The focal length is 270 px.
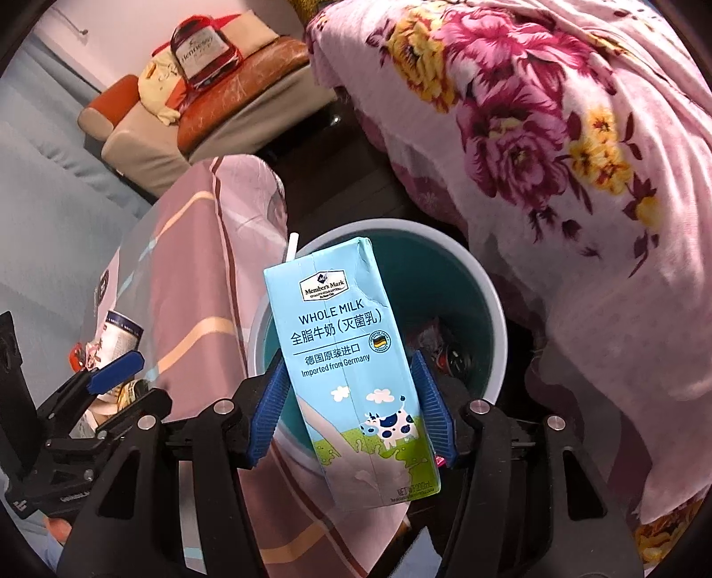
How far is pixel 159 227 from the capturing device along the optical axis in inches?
13.61

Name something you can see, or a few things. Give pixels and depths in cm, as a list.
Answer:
- milk carton [352, 369]: 10.3 cm

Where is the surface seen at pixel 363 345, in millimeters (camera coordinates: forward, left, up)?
(104, -5, -23)

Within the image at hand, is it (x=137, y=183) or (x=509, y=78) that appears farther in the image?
(x=137, y=183)

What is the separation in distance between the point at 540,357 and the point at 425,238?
21.9 centimetres

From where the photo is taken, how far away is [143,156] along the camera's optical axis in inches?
29.61

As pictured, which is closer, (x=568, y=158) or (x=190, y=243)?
(x=568, y=158)

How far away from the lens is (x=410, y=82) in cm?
23.0

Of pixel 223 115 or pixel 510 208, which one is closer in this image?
pixel 510 208

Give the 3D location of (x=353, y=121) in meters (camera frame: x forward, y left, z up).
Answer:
(1.058, -0.010, 0.735)

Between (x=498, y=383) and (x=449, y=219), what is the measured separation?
15.63 inches

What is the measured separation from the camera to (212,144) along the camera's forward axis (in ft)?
2.835

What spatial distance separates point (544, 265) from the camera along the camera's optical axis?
0.635 ft

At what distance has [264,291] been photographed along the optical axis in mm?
337

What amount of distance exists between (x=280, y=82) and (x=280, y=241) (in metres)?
0.743

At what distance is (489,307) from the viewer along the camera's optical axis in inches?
7.35

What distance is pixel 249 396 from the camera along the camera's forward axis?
84 mm

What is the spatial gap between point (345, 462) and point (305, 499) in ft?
0.503
